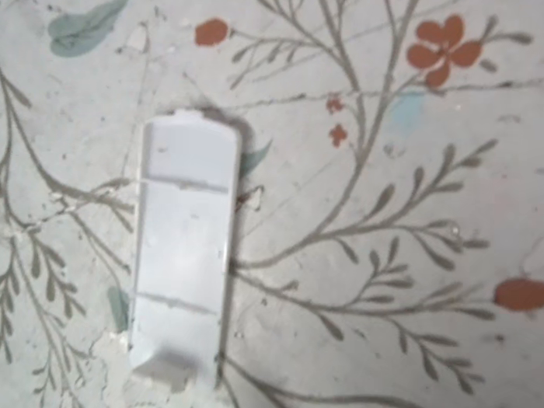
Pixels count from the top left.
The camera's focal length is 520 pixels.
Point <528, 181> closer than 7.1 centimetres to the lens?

no

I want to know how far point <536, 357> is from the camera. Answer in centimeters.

10.0 centimetres

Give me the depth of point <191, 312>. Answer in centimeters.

12.2 centimetres

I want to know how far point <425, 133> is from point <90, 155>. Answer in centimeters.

8.1 centimetres

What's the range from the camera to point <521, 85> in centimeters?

9.9 centimetres

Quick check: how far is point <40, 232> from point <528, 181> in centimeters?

11.8 centimetres

